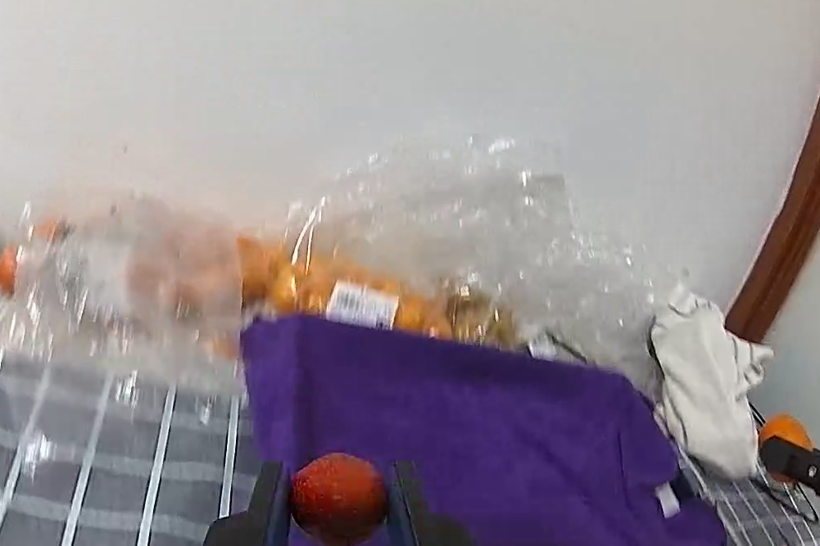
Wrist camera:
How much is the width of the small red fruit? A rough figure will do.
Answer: 2 centimeters
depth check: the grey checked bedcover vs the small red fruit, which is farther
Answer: the grey checked bedcover
